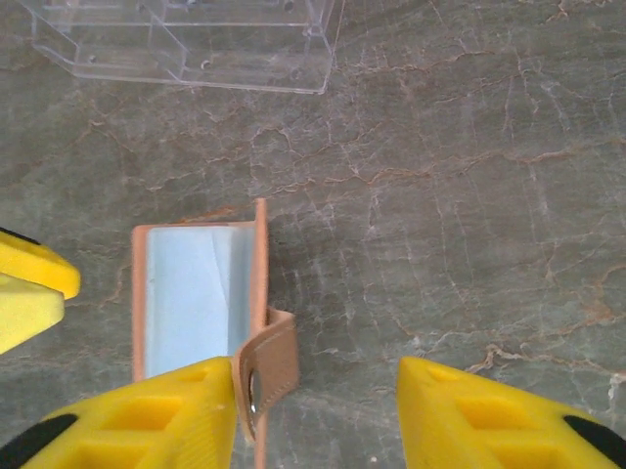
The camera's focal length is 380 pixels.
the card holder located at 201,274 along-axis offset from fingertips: 10.2cm.
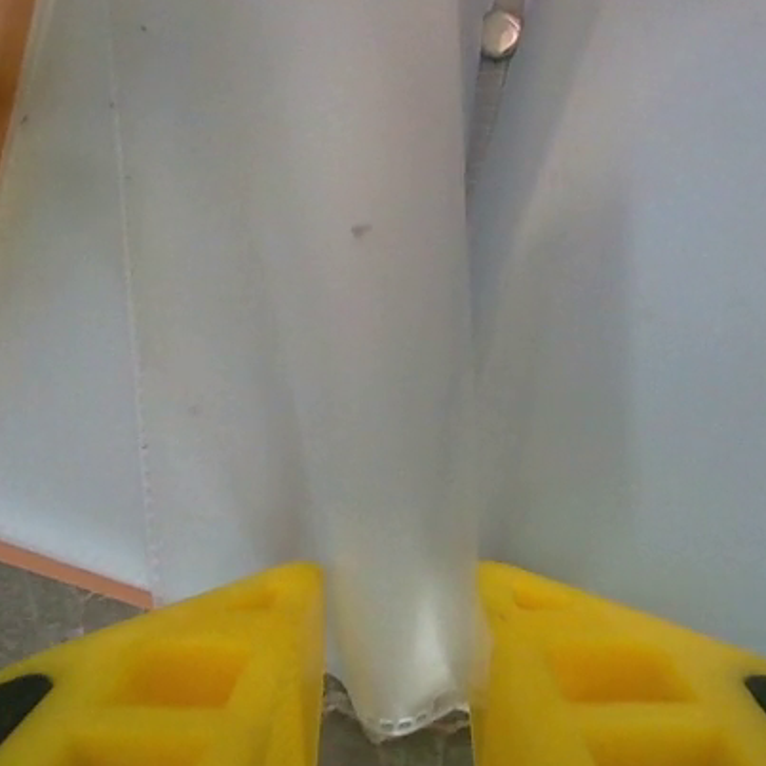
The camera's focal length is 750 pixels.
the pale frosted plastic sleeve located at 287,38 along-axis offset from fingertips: 2.8cm.
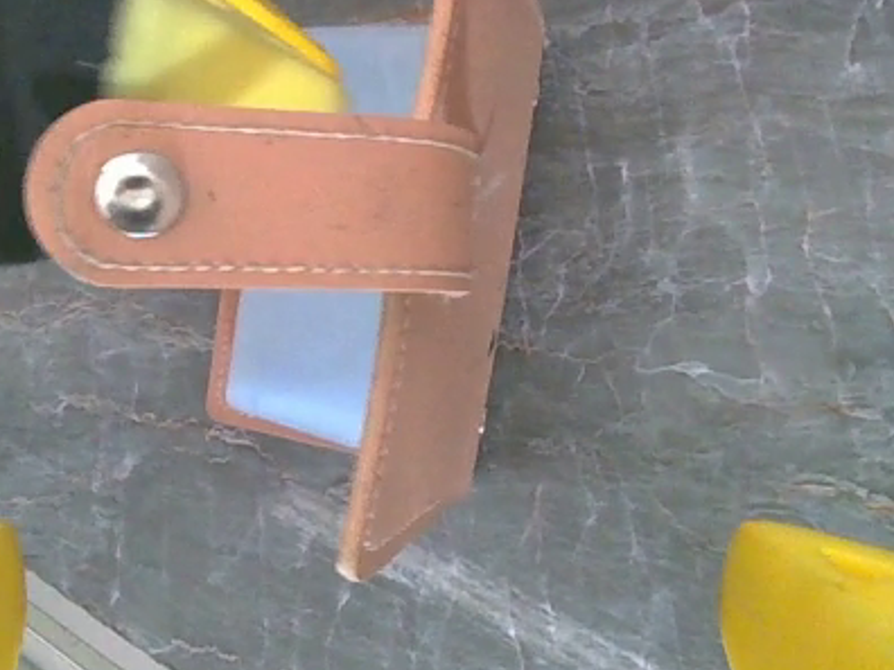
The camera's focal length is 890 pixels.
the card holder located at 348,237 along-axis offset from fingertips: 2.3cm.
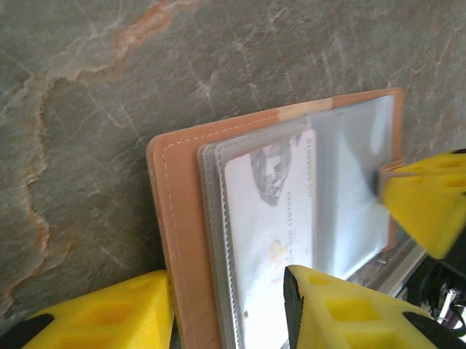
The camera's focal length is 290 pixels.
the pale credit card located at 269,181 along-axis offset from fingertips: 2.0cm.
